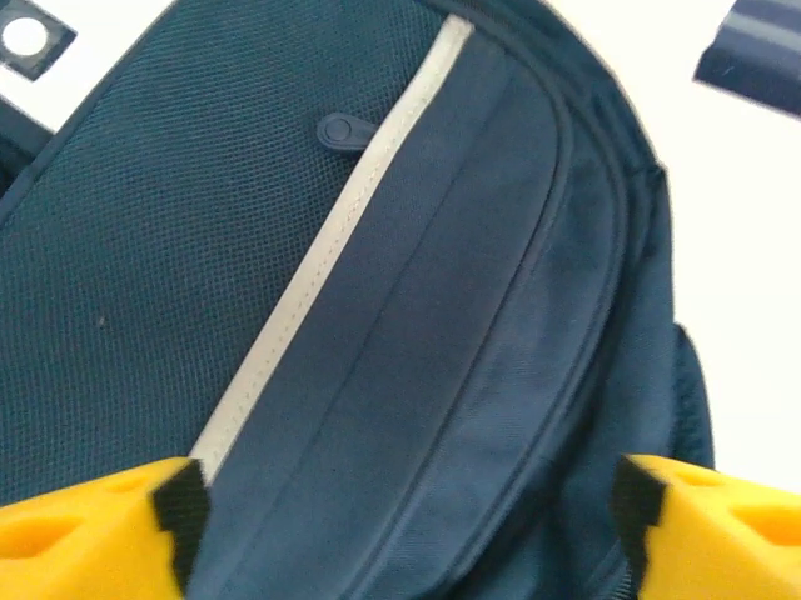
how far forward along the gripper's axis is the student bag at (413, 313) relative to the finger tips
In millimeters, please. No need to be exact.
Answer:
69
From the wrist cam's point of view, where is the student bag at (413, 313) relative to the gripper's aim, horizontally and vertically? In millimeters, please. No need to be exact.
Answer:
2 to the right, then 1 up
